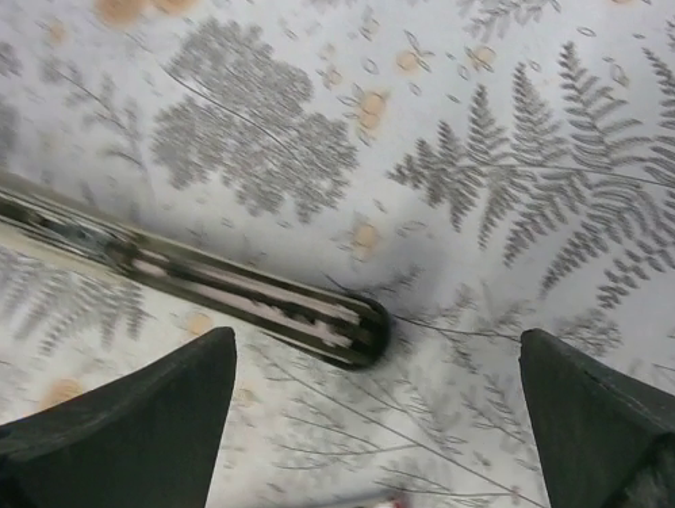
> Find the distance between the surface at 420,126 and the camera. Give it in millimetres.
229
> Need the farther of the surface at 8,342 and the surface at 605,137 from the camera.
surface at 8,342
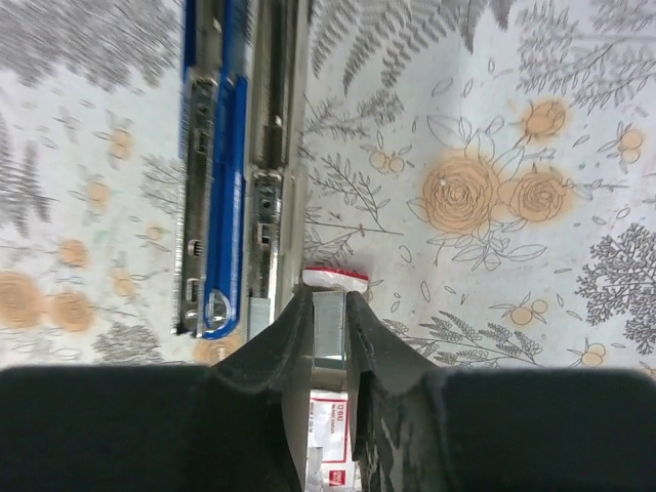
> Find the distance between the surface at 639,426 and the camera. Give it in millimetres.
31
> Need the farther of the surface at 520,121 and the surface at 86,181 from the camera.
surface at 86,181
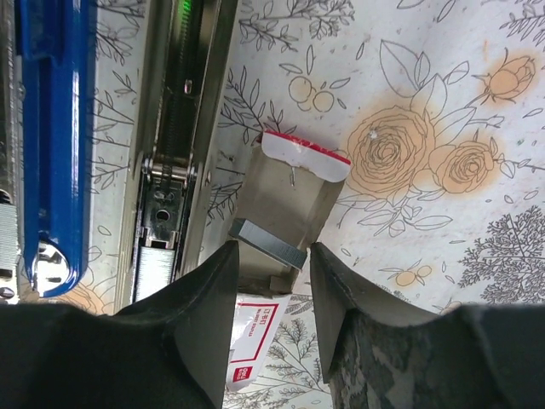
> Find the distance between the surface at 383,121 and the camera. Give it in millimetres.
137
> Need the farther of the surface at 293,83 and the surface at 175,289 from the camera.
surface at 293,83
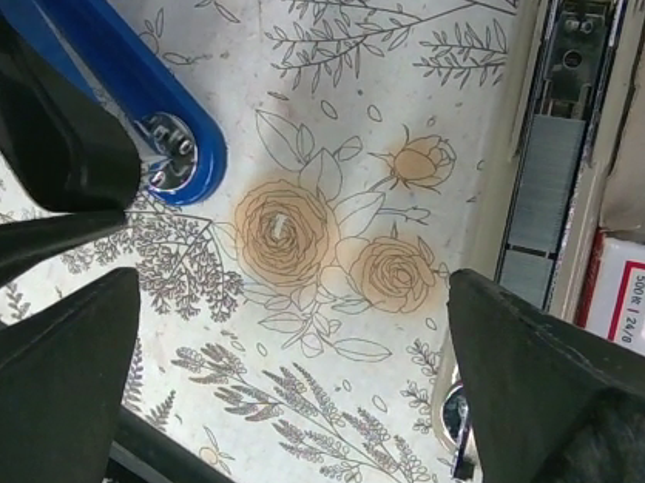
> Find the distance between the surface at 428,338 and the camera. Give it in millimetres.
207
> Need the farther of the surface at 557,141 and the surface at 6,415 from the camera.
surface at 557,141
